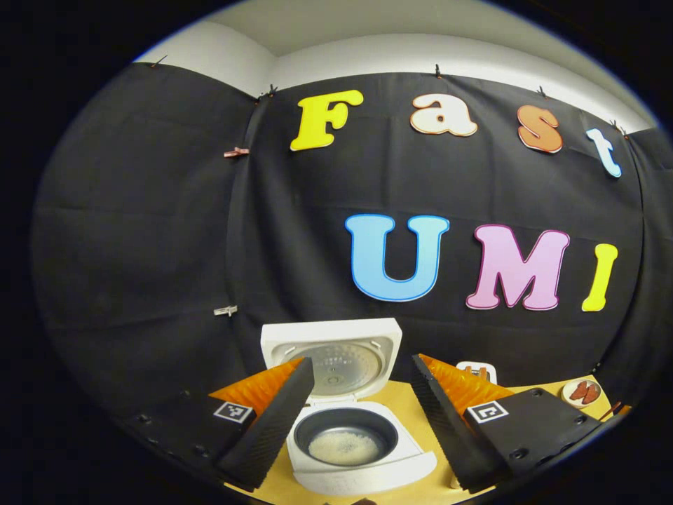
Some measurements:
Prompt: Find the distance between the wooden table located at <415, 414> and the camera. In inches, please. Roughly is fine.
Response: about 18 inches

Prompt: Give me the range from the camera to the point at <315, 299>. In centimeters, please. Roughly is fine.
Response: about 76 centimeters

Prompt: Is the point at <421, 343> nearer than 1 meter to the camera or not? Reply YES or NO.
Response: YES

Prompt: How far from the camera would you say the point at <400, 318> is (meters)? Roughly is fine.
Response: about 0.67 meters

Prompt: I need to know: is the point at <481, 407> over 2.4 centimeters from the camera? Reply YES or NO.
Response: YES

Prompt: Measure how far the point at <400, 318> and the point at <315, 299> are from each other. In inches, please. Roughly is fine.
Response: about 12 inches

